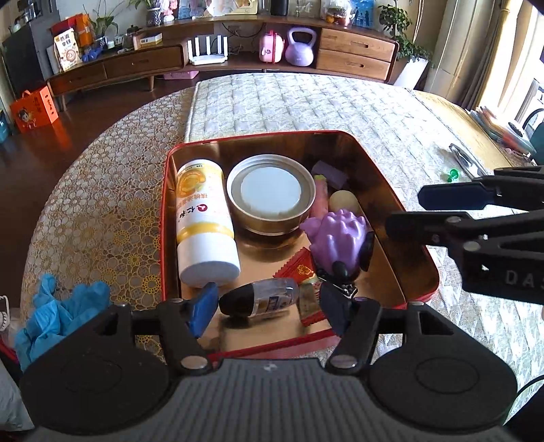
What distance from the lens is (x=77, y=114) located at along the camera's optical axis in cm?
133.2

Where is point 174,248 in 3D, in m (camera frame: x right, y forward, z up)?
(-0.069, 0.179, -0.016)

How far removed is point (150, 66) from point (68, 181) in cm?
147.4

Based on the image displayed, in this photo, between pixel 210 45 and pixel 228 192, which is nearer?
pixel 228 192

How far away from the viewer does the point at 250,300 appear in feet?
0.496

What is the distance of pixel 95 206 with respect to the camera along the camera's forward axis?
0.254 metres

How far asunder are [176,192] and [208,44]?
1685 millimetres

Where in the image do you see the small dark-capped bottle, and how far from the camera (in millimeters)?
(259, 299), 151 millimeters

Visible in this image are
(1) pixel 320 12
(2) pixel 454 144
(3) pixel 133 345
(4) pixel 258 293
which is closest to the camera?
(3) pixel 133 345

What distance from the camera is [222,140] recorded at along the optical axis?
0.732 feet

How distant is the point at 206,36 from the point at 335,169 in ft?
5.394

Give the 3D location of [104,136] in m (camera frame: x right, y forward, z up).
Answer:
(-0.273, 0.341, 0.150)

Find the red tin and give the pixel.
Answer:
(420, 245)

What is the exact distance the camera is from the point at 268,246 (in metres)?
0.227

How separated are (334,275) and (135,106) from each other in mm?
1673

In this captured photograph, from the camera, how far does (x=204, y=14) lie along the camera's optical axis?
1199mm

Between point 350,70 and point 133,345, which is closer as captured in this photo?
point 133,345

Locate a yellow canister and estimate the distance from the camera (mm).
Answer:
(204, 224), 177 mm

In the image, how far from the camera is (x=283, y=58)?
4.614 ft

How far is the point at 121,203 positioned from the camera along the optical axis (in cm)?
25.8
